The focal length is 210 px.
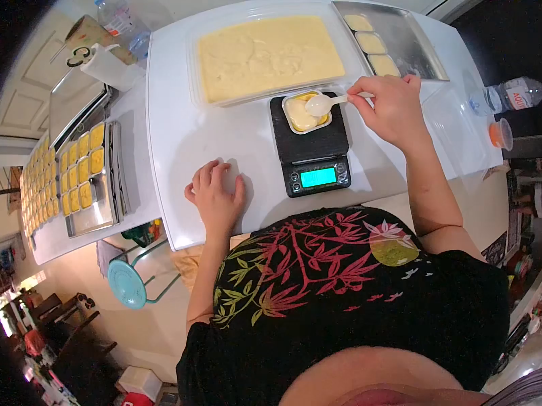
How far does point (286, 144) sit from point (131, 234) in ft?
3.283

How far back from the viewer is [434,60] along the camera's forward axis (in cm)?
35.9

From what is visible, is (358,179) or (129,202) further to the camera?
(129,202)

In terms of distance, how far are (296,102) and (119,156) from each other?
519 millimetres

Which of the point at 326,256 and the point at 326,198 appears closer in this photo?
the point at 326,256

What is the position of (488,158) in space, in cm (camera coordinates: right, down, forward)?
(68.6, -15.8, 37.5)

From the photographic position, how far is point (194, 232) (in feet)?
1.385

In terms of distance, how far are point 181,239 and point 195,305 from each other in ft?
0.487

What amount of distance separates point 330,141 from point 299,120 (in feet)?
0.258

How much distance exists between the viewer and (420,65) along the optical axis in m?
0.365

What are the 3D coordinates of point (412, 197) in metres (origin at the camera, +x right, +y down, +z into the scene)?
(0.216, -0.010, 0.268)

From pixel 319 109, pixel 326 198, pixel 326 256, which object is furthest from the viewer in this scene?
pixel 326 198

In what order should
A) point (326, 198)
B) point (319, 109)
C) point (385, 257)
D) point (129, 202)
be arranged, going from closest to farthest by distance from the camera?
point (385, 257)
point (319, 109)
point (326, 198)
point (129, 202)

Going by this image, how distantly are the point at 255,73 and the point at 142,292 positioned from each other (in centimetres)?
109.3

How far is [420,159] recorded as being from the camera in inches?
8.30

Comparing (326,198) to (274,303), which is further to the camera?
(326,198)

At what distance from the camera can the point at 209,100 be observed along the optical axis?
1.056ft

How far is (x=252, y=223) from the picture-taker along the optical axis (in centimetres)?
40.9

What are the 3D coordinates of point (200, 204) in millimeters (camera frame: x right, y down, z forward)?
(-128, 2, 364)

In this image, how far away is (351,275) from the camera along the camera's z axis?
19.1 cm

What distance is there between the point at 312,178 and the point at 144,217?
468mm

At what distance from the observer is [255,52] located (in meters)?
0.312

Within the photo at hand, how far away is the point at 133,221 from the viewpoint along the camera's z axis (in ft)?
1.690
